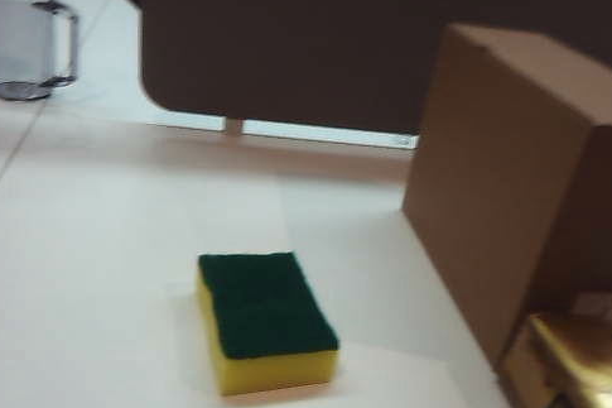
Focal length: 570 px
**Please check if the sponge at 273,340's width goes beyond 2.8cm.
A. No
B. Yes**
B. Yes

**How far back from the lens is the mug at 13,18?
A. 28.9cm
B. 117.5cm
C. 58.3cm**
C. 58.3cm

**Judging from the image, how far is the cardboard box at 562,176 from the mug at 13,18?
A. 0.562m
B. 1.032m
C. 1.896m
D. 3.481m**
A. 0.562m

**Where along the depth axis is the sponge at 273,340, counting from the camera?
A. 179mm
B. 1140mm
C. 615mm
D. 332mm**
D. 332mm

